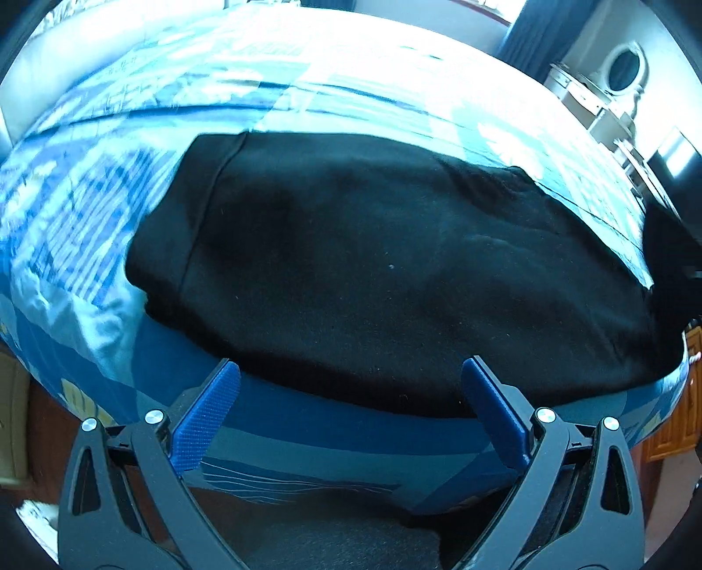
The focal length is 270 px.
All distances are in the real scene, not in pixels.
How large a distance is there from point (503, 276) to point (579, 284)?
0.370 ft

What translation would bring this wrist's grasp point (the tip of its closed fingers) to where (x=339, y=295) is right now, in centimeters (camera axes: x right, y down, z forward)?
(-0.6, -2.9, 0.2)

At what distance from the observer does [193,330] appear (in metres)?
0.12

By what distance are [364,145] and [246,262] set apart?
0.12 m

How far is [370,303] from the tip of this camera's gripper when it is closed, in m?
0.03

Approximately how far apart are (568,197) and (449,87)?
30.4 cm

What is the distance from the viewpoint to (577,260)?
7.92 inches

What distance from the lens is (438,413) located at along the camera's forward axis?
128mm

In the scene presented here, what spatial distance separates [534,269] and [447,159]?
4.54 inches

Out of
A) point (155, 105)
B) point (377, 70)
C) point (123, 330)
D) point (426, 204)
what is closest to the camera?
point (123, 330)

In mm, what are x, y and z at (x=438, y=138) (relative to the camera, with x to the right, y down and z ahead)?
(100, -166, 268)

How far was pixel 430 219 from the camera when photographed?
0.17 metres

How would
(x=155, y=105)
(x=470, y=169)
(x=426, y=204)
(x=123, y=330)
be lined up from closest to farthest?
(x=123, y=330) → (x=426, y=204) → (x=470, y=169) → (x=155, y=105)

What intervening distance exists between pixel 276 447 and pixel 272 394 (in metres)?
0.04

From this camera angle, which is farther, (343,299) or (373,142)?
(373,142)

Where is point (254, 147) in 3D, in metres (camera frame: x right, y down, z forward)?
(-0.069, -0.097, 0.166)

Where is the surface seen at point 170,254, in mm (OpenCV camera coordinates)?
(-94, -15, 118)

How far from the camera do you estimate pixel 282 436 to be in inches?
4.93

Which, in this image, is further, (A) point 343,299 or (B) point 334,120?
(B) point 334,120

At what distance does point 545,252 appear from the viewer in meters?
0.19

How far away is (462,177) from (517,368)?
152 mm

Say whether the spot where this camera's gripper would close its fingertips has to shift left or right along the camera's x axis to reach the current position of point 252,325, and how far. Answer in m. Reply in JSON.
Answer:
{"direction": "left", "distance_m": 0.046}

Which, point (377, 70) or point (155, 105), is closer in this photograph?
point (155, 105)

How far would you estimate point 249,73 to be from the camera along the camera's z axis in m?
0.30

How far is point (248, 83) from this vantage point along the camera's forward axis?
10.88 inches

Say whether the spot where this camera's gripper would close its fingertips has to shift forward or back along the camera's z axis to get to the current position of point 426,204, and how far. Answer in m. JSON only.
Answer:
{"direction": "forward", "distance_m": 0.041}

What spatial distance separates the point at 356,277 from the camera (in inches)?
5.40
